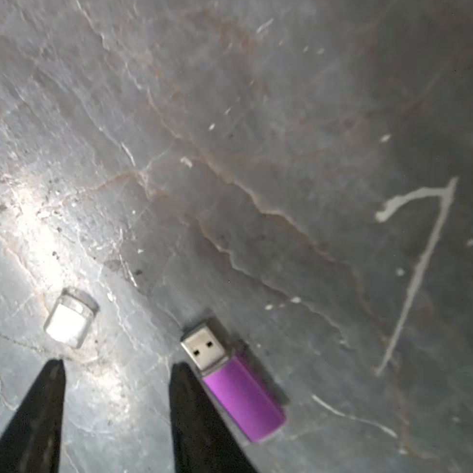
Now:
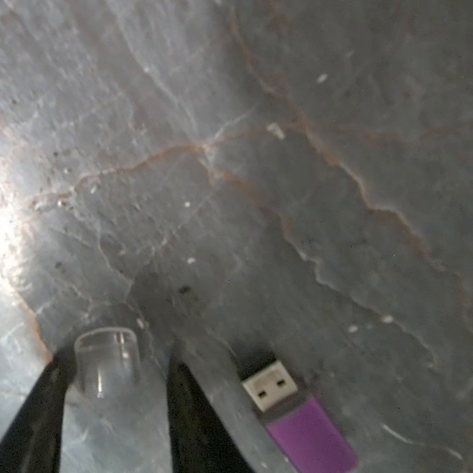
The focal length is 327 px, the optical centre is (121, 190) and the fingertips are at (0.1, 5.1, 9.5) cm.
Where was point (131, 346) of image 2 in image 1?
[105, 314]
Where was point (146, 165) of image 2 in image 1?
[105, 187]
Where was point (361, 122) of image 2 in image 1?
[244, 153]
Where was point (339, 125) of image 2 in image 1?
[229, 156]
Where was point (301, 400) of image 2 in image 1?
[228, 360]
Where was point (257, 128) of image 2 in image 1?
[173, 160]
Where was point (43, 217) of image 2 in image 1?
[44, 222]
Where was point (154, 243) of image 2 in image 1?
[114, 239]
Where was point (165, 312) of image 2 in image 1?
[126, 289]
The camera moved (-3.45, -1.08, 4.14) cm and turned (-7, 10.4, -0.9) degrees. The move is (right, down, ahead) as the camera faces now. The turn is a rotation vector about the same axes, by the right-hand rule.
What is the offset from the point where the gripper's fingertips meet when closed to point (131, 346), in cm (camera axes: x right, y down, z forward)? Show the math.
In image 1: (105, 314)
Lens distortion: small
Without the rotation = (105, 314) rotated by (7, -10.4, 0.9) degrees = (44, 272)
Shift in x = 44 - 131 = -87 px
Pixels from centre = 44 - 121 = -77 px
Depth = (focal length * move right - pixels from centre * move ahead) / shift = (327 * (-3.45) - (-77) * 4.14) / (-87) = (-1128.15 - (-318.78)) / (-87) = -809.37 / (-87) = 9.3 cm
Right of the camera ~ 0.3 cm
Down from the camera ~ 4.1 cm
From the fingertips = (right, down, depth) - fingertips = (0.3, 4.1, 9.3) - (0.1, 5.1, 9.5) = (0.2, -1.0, -0.2) cm
Would closing now pinch that exact spot? yes
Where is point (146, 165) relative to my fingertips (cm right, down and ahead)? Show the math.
In image 1: (105, 187)
Lens distortion: small
Without the rotation = (105, 187) rotated by (7, -10.4, 0.9) degrees = (44, 145)
Shift in x = 44 - 146 = -102 px
Pixels from centre = 44 - 121 = -77 px
Depth = (focal length * move right - pixels from centre * move ahead) / shift = (327 * (-3.45) - (-77) * 4.14) / (-102) = (-1128.15 - (-318.78)) / (-102) = -809.37 / (-102) = 7.9 cm
Right of the camera = (x - centre x) * depth / focal length = (146 - 121) * 7.9 / 327 = 0.6 cm
Down from the camera = (y - centre y) * depth / focal length = (165 - 190) * 7.9 / 327 = -0.6 cm
From the fingertips = (right, down, depth) - fingertips = (0.6, -0.6, 7.9) - (0.1, 5.1, 9.5) = (0.5, -5.7, -1.6) cm
Would closing now pinch that exact spot? no
